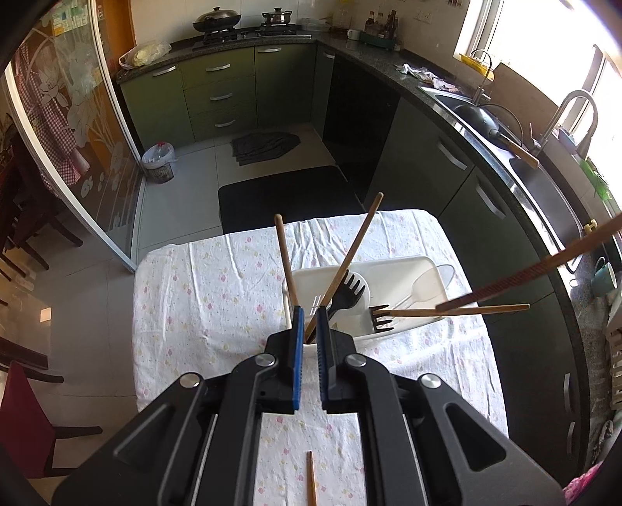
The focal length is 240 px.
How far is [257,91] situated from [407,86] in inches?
42.56

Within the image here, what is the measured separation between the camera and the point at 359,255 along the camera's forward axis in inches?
15.48

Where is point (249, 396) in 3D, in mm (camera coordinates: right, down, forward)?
(-18, 42, 61)

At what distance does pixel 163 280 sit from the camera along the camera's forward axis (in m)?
0.342

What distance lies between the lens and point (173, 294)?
1.096 feet

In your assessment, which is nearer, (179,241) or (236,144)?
(179,241)

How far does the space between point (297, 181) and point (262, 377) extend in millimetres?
1446

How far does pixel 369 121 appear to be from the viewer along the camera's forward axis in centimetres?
95.7

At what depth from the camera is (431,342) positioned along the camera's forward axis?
0.326 metres

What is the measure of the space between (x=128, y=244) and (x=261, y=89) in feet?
4.206

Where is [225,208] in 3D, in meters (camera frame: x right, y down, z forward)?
(-0.485, -0.275, 1.315)

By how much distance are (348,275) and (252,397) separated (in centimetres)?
14.7

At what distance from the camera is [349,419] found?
268mm

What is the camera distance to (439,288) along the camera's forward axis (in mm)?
199

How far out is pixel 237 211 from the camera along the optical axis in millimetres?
1304

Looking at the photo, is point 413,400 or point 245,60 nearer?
point 413,400

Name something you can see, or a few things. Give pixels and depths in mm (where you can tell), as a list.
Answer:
- sink counter (517, 164)
- white utensil holder (392, 269): 209 mm
- black fork (346, 292): 197 mm
- wooden-handled fork (447, 310)
- clear spoon (427, 284)
- wooden chopstick (285, 261)

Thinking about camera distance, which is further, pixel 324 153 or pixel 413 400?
pixel 324 153
